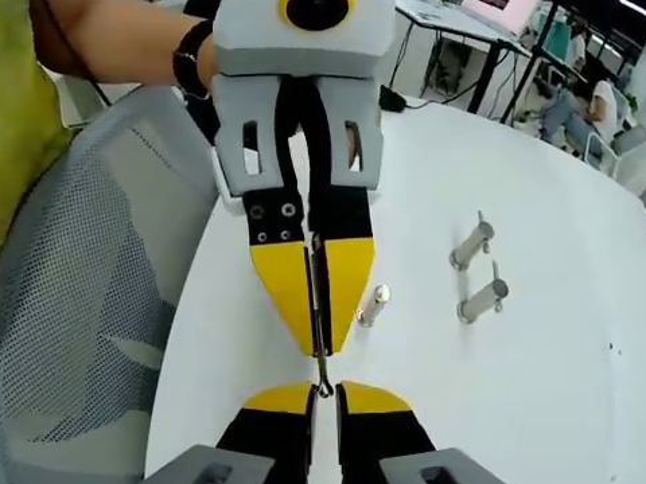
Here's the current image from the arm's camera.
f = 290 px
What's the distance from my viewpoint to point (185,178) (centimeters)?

30.6 centimeters

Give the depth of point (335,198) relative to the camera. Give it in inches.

4.6 inches

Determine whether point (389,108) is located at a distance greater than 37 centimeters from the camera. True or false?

True

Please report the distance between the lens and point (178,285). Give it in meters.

0.298 meters

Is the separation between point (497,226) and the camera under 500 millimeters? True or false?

True

